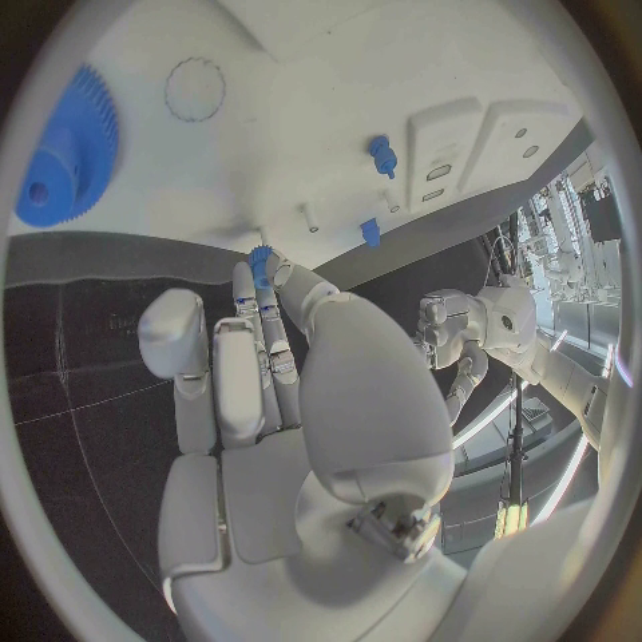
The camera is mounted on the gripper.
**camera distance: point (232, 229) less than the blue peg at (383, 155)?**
No.

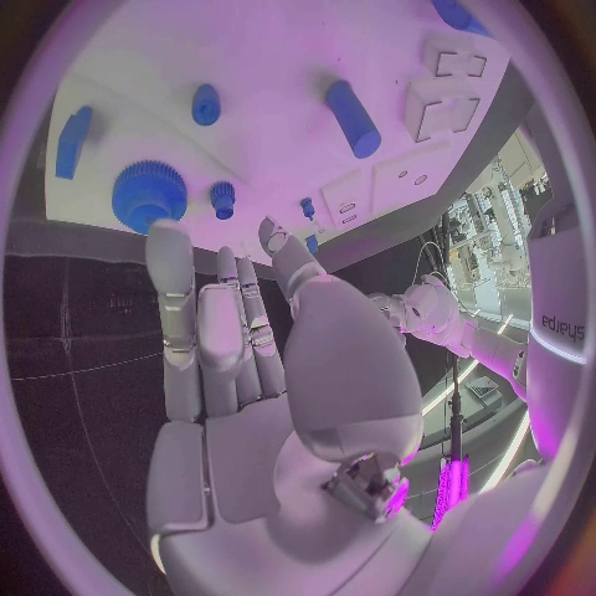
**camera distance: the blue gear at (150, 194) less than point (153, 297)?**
Yes.

